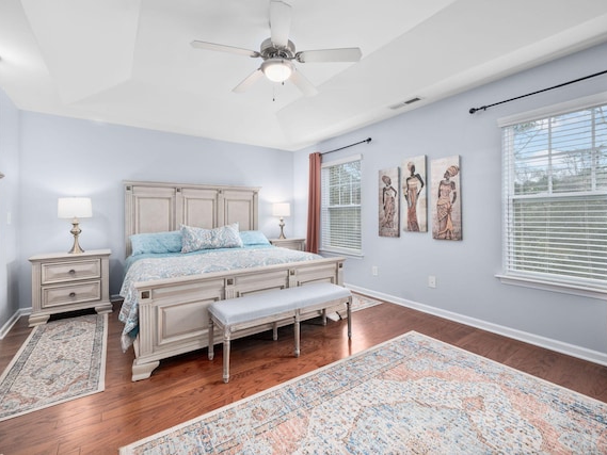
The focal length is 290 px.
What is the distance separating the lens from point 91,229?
3.76 m

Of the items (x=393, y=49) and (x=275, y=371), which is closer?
(x=275, y=371)

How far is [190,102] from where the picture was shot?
3.66 meters

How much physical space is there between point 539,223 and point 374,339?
181 cm

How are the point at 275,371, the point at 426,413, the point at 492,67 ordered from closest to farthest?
the point at 426,413 → the point at 275,371 → the point at 492,67

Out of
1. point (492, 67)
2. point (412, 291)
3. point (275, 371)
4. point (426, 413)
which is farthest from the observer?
point (412, 291)

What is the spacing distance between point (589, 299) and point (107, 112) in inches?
208

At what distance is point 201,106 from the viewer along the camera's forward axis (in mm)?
3747

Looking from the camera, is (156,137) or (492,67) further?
(156,137)

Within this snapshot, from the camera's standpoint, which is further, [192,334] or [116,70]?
[116,70]

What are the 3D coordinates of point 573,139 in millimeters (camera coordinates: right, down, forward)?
(2217, -728, 2421)

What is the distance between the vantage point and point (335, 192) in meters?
4.85

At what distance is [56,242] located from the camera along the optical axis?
3.55 m

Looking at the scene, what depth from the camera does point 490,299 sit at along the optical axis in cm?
293

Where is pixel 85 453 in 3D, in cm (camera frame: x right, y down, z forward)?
(-108, 112, 140)

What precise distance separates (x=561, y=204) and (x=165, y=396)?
3421 mm

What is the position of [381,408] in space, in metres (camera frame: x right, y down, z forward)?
(0.47, 1.09, 1.74)

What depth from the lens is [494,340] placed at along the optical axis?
8.89 ft

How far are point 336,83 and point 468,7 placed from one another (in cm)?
142

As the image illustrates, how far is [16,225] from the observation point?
129 inches

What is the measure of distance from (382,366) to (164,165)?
12.9 feet

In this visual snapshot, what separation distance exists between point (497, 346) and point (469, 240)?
1.04 meters

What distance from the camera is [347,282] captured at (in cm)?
458
